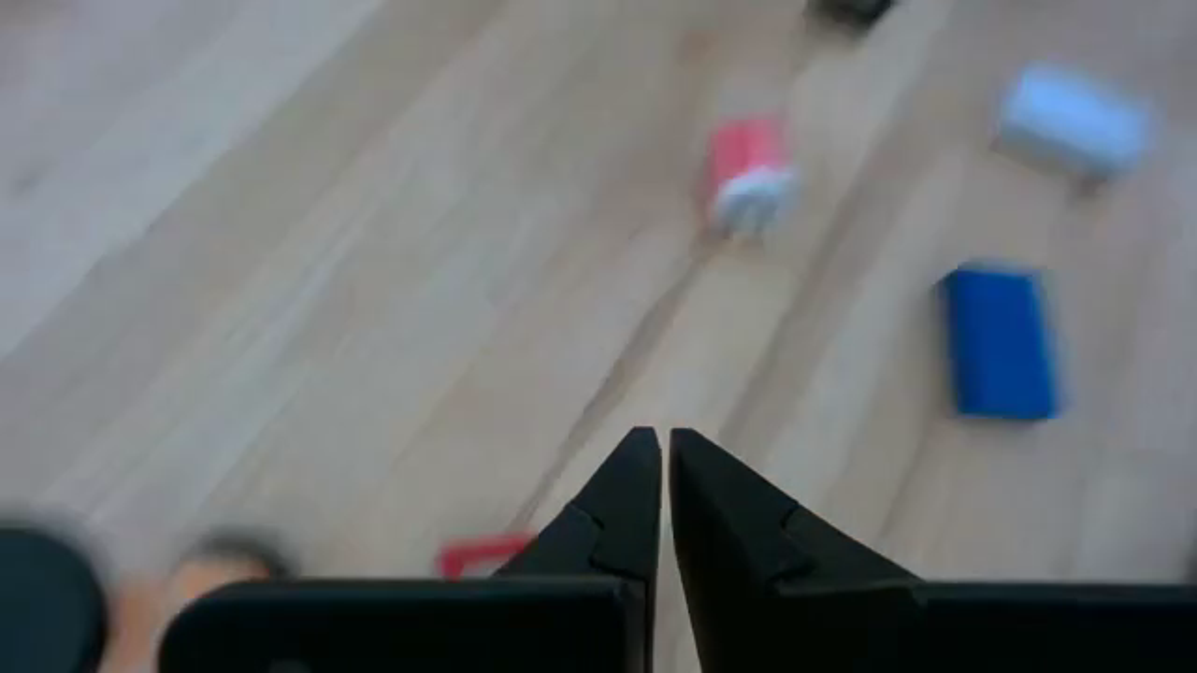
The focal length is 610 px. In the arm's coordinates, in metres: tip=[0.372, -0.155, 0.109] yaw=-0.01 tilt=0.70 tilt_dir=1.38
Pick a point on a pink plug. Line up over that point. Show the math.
Pink plug: at (750, 176)
Going straight down, the gripper lands at: (585, 501)
Offset right in the image ≈ 0.062 m
Offset up in the image ≈ 0.123 m
Image right, in the arm's axes = (cos(yaw), sin(yaw)) = (cos(-0.01), sin(-0.01)) = (1.000, -0.010)
Image up, in the arm's axes = (-sin(yaw), cos(yaw)) = (0.010, 1.000)
Move = offset right × image right + offset up × image up = 0.062 × (1.000, -0.010) + 0.123 × (0.010, 1.000) = (0.063, 0.122) m
New position = tip + move = (0.372, -0.155) + (0.063, 0.122) = (0.435, -0.033) m
Length of the move = √(0.063² + 0.122²) = 0.137 m
Already lined up (within 0.02 m)? 0.137 ≥ 0.02, so no
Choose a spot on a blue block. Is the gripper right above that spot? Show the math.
Blue block: at (997, 337)
Going straight down, the gripper lands at: (585, 501)
Offset right in the image ≈ 0.165 m
Offset up in the image ≈ 0.064 m
Image right, in the arm's axes = (cos(yaw), sin(yaw)) = (cos(-0.01), sin(-0.01)) = (1.000, -0.010)
Image up, in the arm's axes = (-sin(yaw), cos(yaw)) = (0.010, 1.000)
Move = offset right × image right + offset up × image up = 0.165 × (1.000, -0.010) + 0.064 × (0.010, 1.000) = (0.166, 0.062) m
New position = tip + move = (0.372, -0.155) + (0.166, 0.062) = (0.538, -0.093) m
Length of the move = √(0.166² + 0.062²) = 0.177 m
Lined up (within 0.02 m)? 0.177 ≥ 0.02, so no
